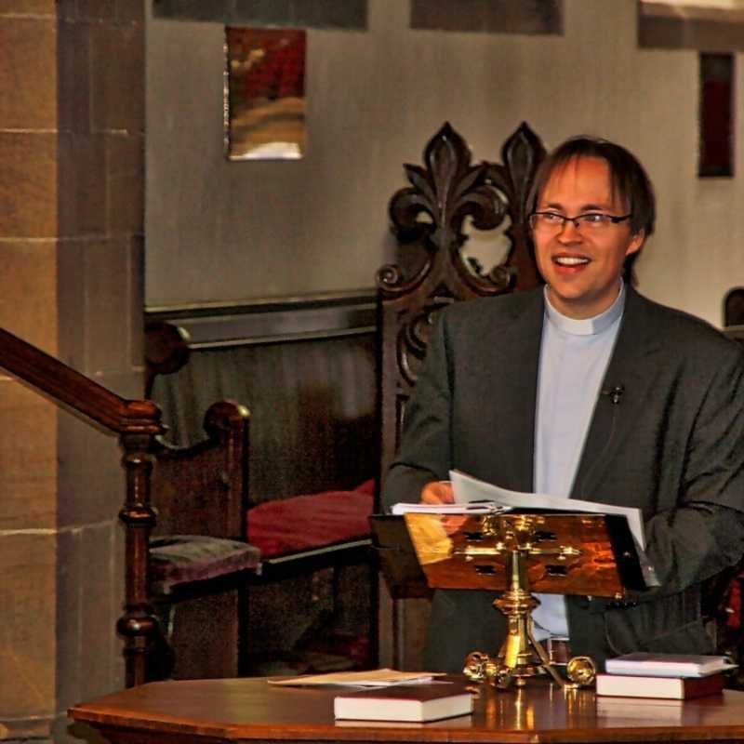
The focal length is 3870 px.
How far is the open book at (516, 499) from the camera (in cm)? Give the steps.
Edges: (449, 474), (650, 562)
True size: about 36.3 cm
Apparent size = sqrt((650 - 449)^2 + (562 - 474)^2) = 219 px
Distance from the camera = focal length * true size / apparent size = 3870 * 36.3 / 219 = 641.5 cm
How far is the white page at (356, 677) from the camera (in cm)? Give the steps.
Edges: (274, 685), (442, 674)
True size: about 28.4 cm
Apparent size = sqrt((442 - 274)^2 + (685 - 674)^2) = 168 px
Distance from the camera = focal length * true size / apparent size = 3870 * 28.4 / 168 = 654.2 cm
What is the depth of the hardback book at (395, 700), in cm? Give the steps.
Edges: (333, 708), (474, 700)
True size: about 21.4 cm
Apparent size = sqrt((474 - 333)^2 + (708 - 700)^2) = 141 px
Distance from the camera = focal length * true size / apparent size = 3870 * 21.4 / 141 = 587.4 cm
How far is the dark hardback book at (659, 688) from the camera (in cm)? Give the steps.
Edges: (595, 687), (723, 688)
True size: about 20.9 cm
Apparent size = sqrt((723 - 595)^2 + (688 - 687)^2) = 128 px
Distance from the camera = focal length * true size / apparent size = 3870 * 20.9 / 128 = 631.9 cm
